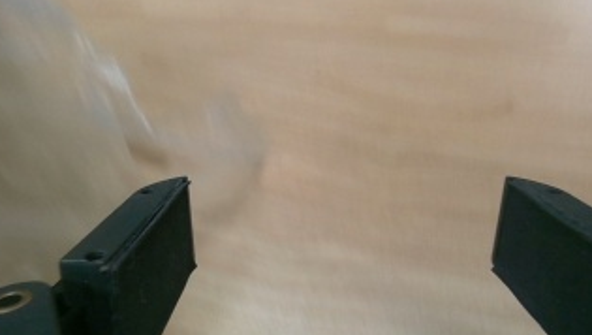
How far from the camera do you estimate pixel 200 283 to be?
0.526 feet

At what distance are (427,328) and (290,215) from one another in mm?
69

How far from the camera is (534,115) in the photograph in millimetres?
183

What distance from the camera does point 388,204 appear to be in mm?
168

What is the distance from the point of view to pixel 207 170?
193 millimetres

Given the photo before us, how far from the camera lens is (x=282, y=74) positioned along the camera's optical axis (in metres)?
0.229

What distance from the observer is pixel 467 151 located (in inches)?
6.96

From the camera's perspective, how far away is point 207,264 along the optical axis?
0.541 feet

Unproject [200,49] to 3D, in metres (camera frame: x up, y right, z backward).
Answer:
(0.073, -0.060, -0.258)

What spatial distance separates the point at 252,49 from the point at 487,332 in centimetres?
19.4

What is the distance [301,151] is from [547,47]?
0.465 feet

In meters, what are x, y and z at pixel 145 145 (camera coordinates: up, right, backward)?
(0.011, -0.076, -0.210)

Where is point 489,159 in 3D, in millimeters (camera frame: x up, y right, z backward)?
(4, 83, -173)

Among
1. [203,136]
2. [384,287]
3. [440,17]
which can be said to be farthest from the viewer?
[440,17]

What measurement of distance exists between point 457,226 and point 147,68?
7.90 inches

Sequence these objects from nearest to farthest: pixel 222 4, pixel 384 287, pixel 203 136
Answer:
pixel 384 287
pixel 203 136
pixel 222 4

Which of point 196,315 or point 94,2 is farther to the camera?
point 94,2

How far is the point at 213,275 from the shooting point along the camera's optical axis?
161 mm

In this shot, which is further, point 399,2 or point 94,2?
point 94,2

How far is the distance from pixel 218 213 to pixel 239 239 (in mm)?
17

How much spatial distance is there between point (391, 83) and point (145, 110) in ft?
0.440

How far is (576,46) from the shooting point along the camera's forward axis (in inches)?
8.17

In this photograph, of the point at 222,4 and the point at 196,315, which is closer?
the point at 196,315
